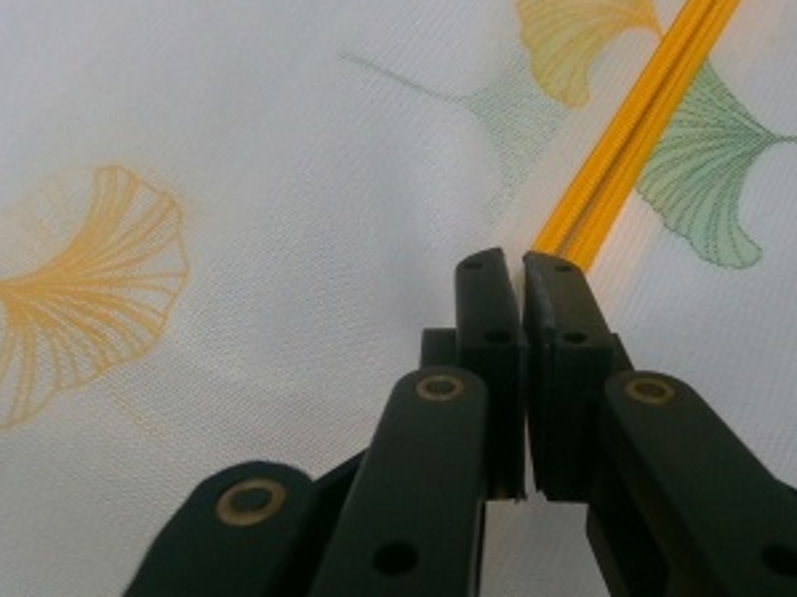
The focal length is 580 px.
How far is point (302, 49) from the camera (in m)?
0.131
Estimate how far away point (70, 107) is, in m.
0.126
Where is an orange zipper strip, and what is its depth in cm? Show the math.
Pixel: (635, 123)
Opposite edges: (617, 112), (660, 138)
Size in pixels = √((660 − 617)² + (138 − 112)²) = 50 px
Real size ≈ 1.1 cm
Depth = focal length × real size / size in pixels = 580 × 1.1 / 50 = 12.8 cm
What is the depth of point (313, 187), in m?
0.128
